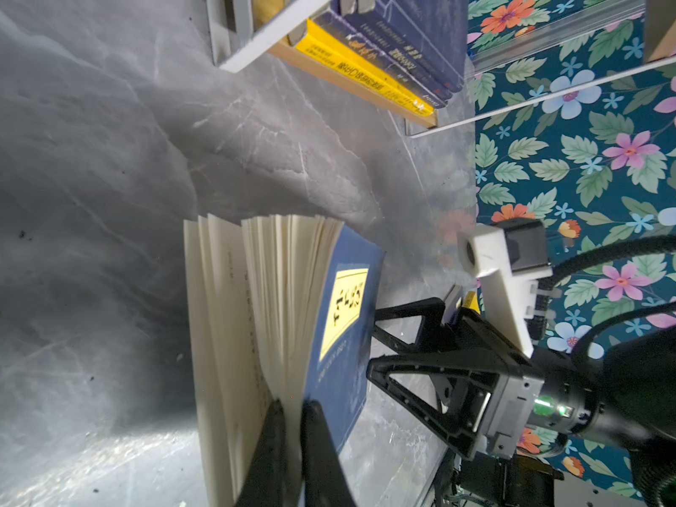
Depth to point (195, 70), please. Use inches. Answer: 5.8 inches
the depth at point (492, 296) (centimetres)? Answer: 22.7 centimetres
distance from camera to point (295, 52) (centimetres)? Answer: 15.9 centimetres
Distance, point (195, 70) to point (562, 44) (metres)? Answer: 0.840 metres
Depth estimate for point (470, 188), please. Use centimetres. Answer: 69.4 centimetres
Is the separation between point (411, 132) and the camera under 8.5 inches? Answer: No
